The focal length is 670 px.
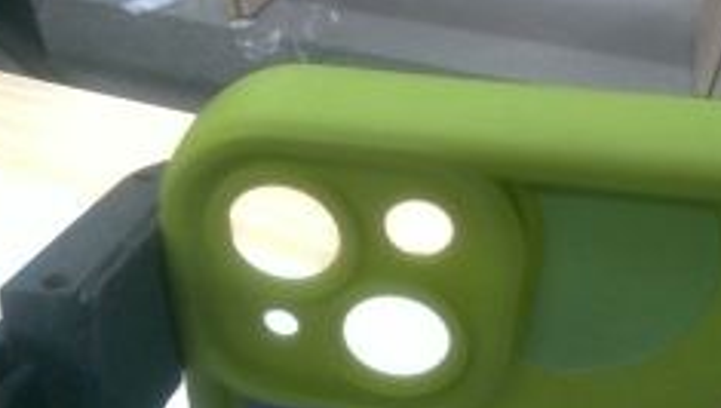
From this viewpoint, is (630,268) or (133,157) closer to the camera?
(630,268)

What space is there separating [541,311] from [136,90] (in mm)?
1600

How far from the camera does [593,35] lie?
5.517ft

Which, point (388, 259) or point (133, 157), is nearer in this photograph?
point (388, 259)

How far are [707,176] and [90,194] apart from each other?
322mm

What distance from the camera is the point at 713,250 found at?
70mm

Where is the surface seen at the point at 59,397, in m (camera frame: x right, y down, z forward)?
(-0.030, 0.019, 0.072)

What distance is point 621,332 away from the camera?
7.7 centimetres

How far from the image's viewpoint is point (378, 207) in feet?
0.244

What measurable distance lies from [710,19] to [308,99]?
1603 millimetres

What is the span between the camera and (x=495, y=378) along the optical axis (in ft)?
0.262

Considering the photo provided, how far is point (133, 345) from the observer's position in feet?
0.253

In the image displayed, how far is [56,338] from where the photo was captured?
69mm

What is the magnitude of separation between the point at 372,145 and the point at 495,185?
14mm

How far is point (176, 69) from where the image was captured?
5.277 ft

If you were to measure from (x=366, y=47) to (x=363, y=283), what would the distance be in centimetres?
161.9

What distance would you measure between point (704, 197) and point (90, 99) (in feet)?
1.299

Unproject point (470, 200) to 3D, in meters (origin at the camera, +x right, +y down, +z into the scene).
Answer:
(0.012, 0.000, 0.071)

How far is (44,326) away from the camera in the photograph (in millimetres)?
69

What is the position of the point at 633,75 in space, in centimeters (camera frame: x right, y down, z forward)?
(65.7, -30.9, 154.0)

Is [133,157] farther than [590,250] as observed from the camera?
Yes
